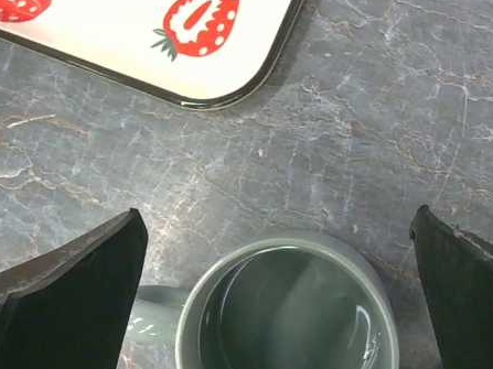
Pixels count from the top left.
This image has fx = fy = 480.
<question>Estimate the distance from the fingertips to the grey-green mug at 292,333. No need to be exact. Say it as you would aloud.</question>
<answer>Six inches</answer>
